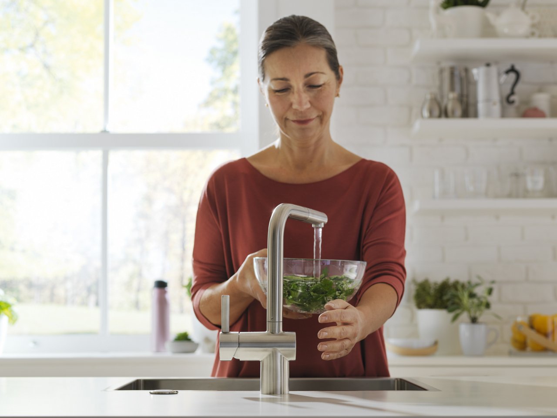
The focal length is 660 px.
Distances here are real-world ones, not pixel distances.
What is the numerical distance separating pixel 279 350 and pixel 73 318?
7.51ft

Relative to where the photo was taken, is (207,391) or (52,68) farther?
(52,68)

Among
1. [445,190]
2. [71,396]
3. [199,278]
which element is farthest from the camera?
[445,190]

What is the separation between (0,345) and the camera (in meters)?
2.88

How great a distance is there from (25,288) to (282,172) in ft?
6.25

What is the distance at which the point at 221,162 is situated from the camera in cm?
323

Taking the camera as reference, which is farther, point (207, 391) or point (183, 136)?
point (183, 136)

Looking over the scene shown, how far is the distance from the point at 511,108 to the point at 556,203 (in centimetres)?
49

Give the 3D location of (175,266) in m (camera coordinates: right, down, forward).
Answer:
(-0.50, 0.28, 3.20)

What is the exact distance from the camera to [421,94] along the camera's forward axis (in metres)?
3.12

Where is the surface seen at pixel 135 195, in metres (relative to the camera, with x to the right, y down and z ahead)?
(-0.70, -0.07, 3.22)

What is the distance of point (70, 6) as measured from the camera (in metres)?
3.31

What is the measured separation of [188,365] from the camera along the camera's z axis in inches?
107

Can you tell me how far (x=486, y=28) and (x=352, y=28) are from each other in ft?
2.09

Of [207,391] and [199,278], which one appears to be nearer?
[207,391]

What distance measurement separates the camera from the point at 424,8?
3127mm

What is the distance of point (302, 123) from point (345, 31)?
157cm

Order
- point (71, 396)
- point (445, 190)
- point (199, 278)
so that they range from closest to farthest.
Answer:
point (71, 396) < point (199, 278) < point (445, 190)

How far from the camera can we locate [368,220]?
5.61 ft

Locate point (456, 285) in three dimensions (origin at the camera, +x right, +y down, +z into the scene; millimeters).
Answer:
(775, 332, 2857)

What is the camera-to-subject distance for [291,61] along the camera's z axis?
1667mm

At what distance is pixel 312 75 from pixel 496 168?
167 centimetres

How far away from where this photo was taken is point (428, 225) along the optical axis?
120 inches
